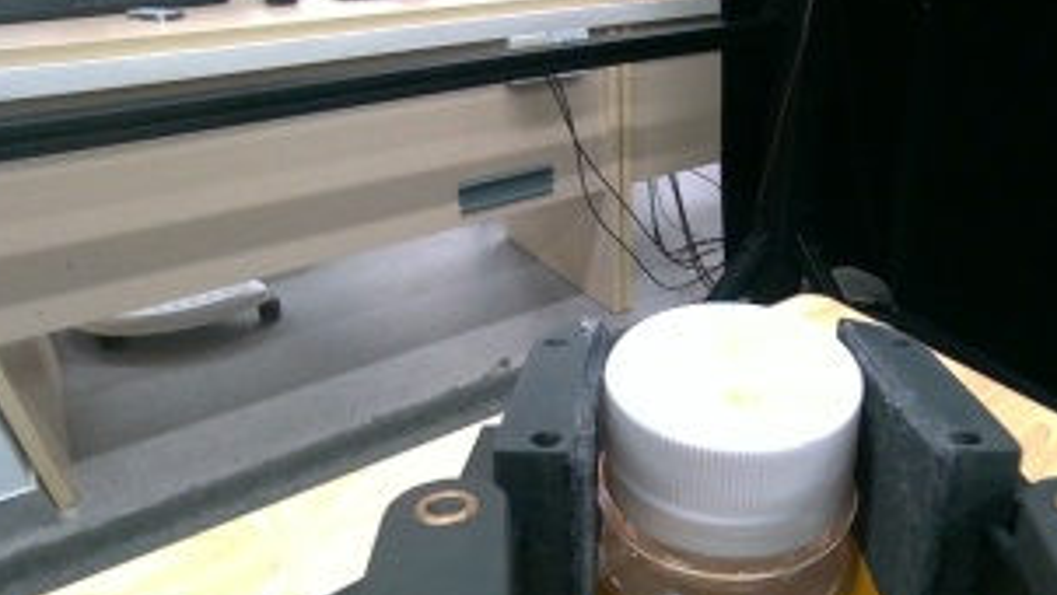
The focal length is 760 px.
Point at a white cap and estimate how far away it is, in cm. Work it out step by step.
Location: (729, 379)
Edge pixels: (607, 432), (855, 432)
Size in pixels = 855 - 607 = 248 px
True size ≈ 2.7 cm
Distance from the camera = focal length × true size / size in pixels = 760 × 2.7 / 248 = 8.3 cm
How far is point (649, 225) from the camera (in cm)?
186.7
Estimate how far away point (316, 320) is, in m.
1.834
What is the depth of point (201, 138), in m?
1.199
